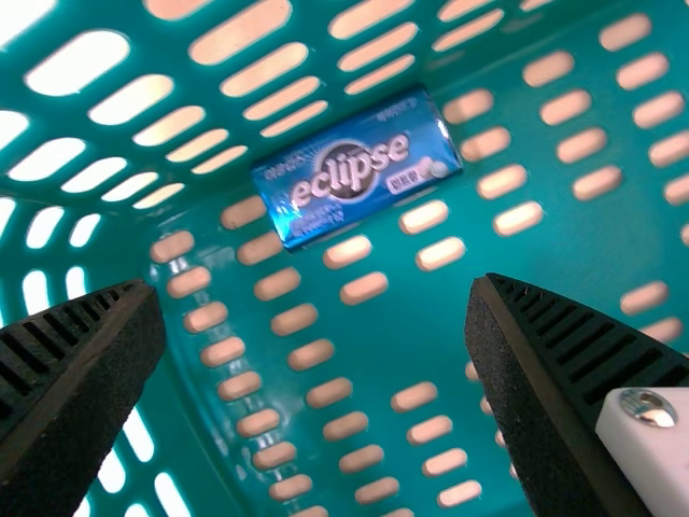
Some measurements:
Prompt: Camera distance of pixel (374, 411), in meters?
Response: 0.19 meters

Prompt: Camera distance of pixel (354, 344), in meters?
Response: 0.19 meters

Prompt: Camera distance of pixel (160, 60), in meters?
Response: 0.10 meters

Prompt: Camera distance of pixel (516, 445), in meters?
Response: 0.09 meters

Prompt: Camera distance of pixel (221, 228), in meters?
Response: 0.19 meters

